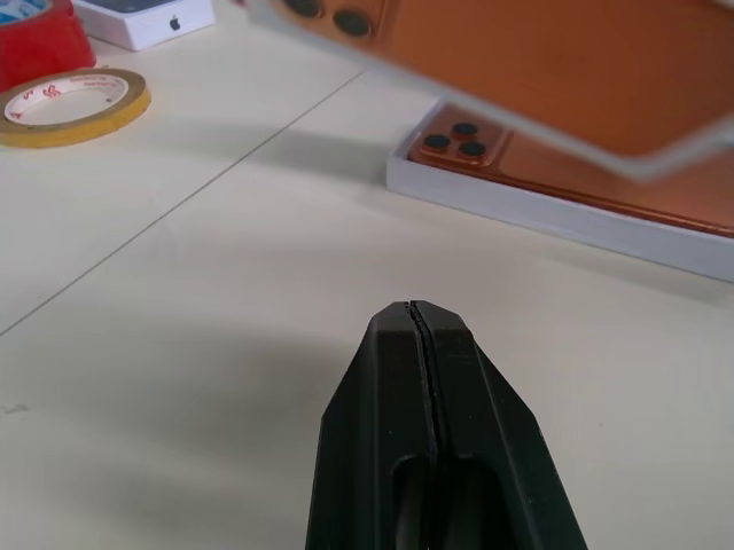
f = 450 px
Query: Point (638, 279) and point (457, 455): distance? [cm]
Result: approximately 18.0 centimeters
Query: How far away does point (142, 36) sit from the point where this was shot? [cm]
Result: approximately 41.0 centimeters
Query: Distance of point (638, 279) from camera < 9.9 centimeters? True or false?
Result: false
Query: Which of point (485, 188) and point (457, 455) is the camera farther from?
Result: point (485, 188)
Query: is point (475, 172) closer than 30 centimeters to the camera
True or false?
Result: true
Query: Tell me the distance from the viewpoint to point (467, 202). [cm]
Result: approximately 23.1 centimeters
